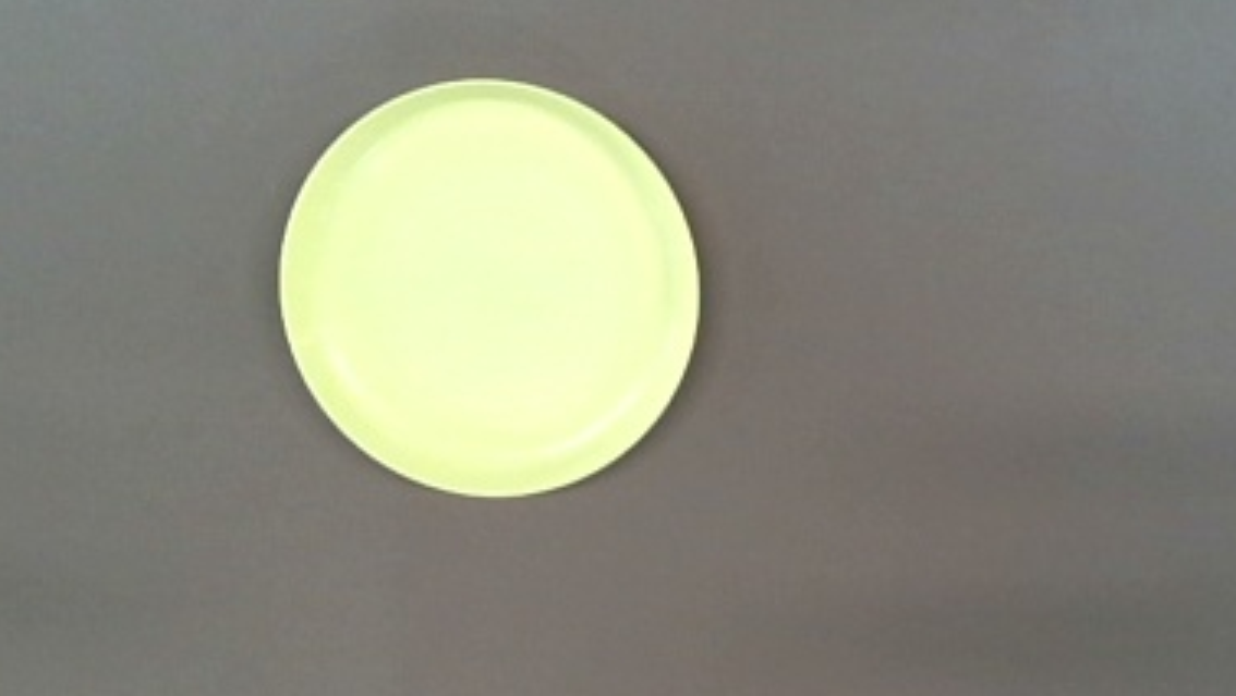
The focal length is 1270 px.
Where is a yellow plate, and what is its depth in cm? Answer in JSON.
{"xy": [485, 269], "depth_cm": 57.0}
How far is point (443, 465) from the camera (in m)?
0.591
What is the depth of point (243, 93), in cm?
54.6
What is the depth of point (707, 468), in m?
0.605
